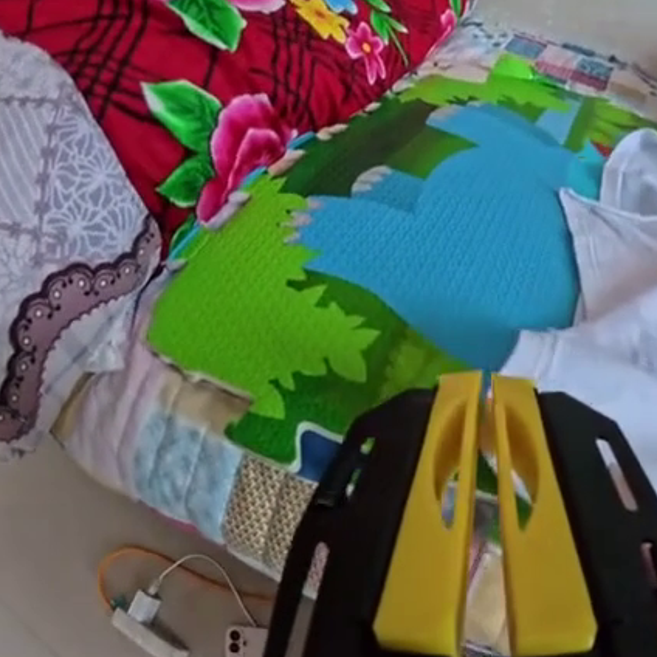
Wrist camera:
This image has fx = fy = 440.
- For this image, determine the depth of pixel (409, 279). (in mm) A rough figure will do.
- About 331 millimeters.
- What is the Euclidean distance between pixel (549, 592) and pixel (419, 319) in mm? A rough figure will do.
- Somewhere around 258 millimeters.
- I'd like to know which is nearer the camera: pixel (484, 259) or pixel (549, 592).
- Going with pixel (549, 592).
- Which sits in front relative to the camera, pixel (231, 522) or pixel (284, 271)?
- Pixel (231, 522), I think.
